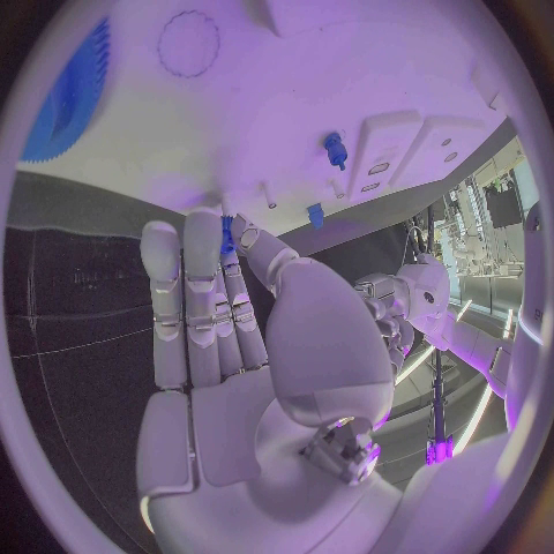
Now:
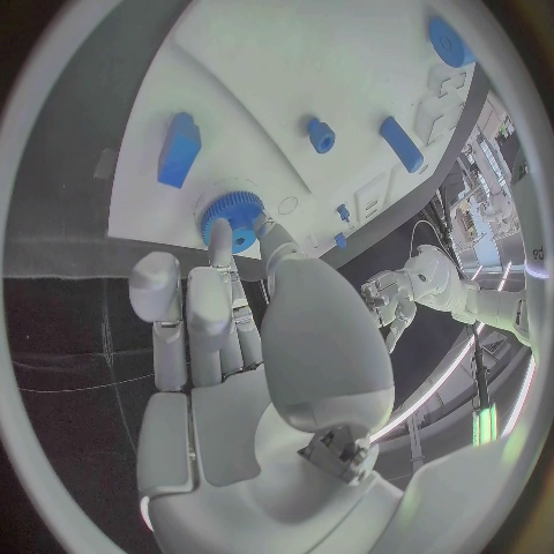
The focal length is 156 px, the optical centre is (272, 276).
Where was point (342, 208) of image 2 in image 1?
[340, 138]
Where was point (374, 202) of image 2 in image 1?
[387, 165]
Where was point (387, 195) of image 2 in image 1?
[402, 167]
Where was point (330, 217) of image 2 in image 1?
[312, 154]
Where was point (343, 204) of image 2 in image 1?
[343, 133]
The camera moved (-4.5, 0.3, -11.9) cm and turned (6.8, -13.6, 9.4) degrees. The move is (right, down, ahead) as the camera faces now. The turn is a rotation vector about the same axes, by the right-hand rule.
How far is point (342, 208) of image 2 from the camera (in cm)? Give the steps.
Match in image 1: (340, 138)
Lens distortion: too large to triangulate
Depth by eye ~ 20.2 cm
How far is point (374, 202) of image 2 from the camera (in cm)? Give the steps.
Match in image 1: (387, 165)
Lens distortion: too large to triangulate
Depth by eye ~ 21.5 cm
